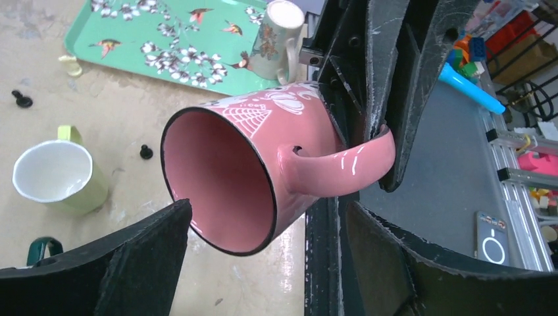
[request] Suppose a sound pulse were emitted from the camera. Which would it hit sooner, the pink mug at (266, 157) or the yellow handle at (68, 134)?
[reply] the pink mug
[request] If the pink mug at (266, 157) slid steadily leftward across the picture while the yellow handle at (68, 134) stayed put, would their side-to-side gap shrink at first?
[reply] yes
